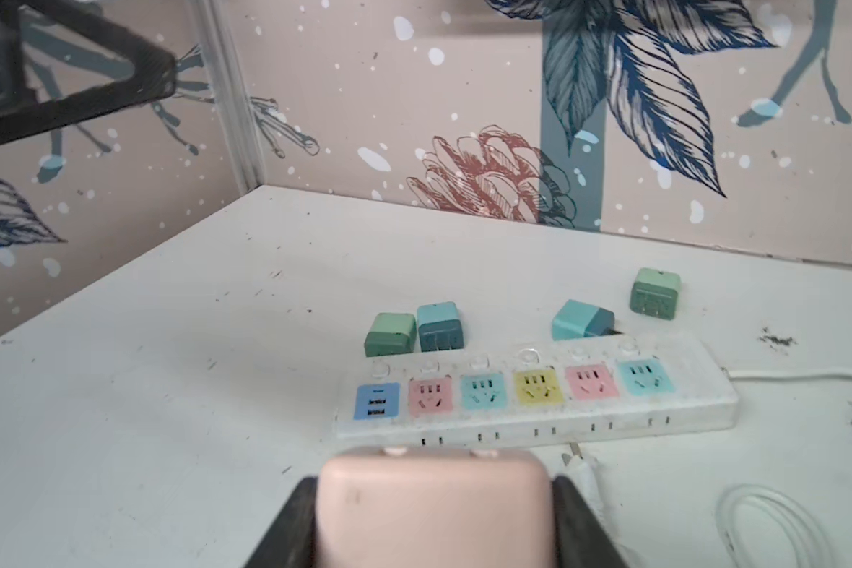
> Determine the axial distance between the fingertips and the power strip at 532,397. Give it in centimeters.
21.4 centimeters
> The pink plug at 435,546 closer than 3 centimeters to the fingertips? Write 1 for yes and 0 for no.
1
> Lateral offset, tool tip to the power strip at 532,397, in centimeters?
7.7 centimeters right
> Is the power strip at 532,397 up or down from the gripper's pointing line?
down
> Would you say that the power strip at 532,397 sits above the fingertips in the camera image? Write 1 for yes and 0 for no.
1
